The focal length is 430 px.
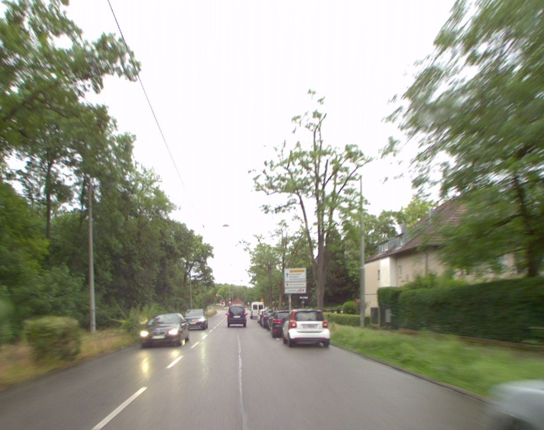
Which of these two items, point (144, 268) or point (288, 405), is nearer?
point (288, 405)

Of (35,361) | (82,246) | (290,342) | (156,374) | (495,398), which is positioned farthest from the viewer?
(82,246)

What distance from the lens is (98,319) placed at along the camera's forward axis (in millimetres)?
32382

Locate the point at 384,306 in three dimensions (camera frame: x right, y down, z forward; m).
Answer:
(6.49, 5.30, 25.66)

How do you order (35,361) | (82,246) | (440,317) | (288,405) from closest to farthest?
1. (288,405)
2. (35,361)
3. (440,317)
4. (82,246)

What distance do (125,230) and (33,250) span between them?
16941mm

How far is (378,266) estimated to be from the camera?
146 ft

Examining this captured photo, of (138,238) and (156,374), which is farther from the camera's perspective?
(138,238)

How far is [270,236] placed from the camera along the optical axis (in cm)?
5540

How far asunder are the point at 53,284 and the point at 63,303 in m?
2.06

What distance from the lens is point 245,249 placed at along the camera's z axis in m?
59.4

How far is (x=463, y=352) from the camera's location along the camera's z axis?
945 cm

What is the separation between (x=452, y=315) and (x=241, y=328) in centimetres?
1705

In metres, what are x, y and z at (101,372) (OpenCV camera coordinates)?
(-4.34, 3.87, 10.07)

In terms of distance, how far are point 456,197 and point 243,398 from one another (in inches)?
559

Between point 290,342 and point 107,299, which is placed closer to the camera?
point 290,342

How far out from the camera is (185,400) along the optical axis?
21.6ft

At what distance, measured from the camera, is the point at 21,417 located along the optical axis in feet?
18.5

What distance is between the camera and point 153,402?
256 inches

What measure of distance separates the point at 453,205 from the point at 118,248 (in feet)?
90.3

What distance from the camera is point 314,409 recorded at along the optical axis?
606cm

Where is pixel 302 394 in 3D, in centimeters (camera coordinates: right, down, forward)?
(53, 308, 722)

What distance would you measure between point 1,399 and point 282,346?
10827 mm
